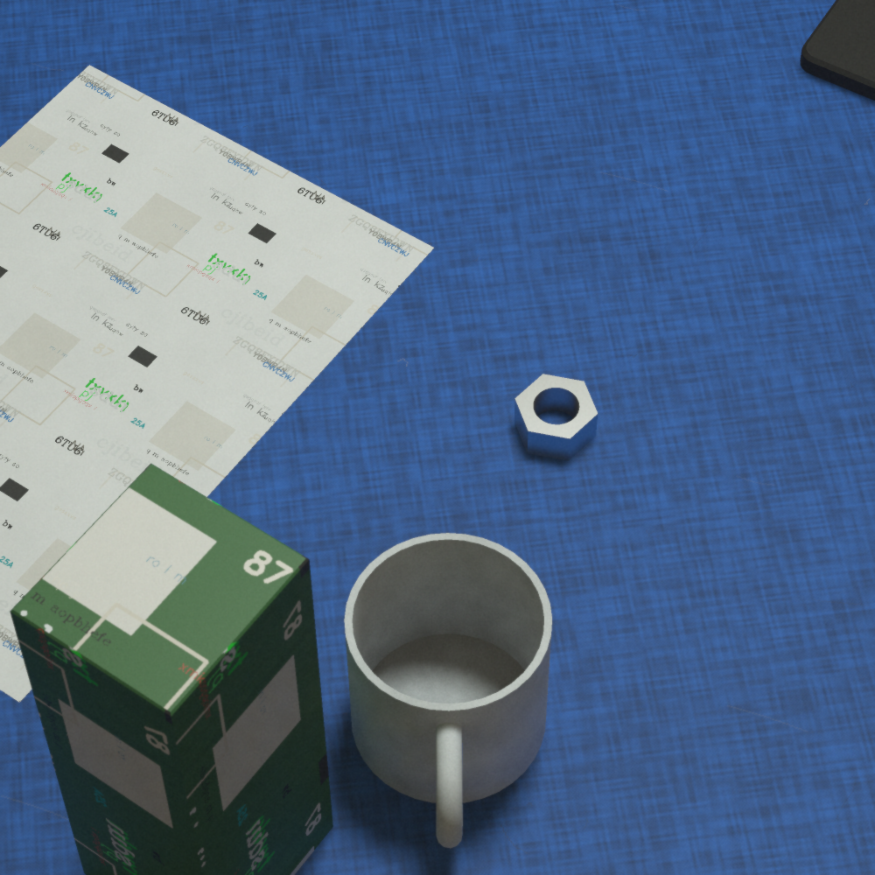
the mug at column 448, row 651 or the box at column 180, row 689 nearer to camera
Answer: the box
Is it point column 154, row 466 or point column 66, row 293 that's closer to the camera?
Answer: point column 154, row 466
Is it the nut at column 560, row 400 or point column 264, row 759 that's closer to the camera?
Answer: point column 264, row 759
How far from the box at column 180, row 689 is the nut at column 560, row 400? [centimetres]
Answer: 34 cm
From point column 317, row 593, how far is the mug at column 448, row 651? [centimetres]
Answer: 6 cm
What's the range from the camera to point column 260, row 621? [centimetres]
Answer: 79 cm
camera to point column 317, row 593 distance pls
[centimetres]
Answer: 102 cm
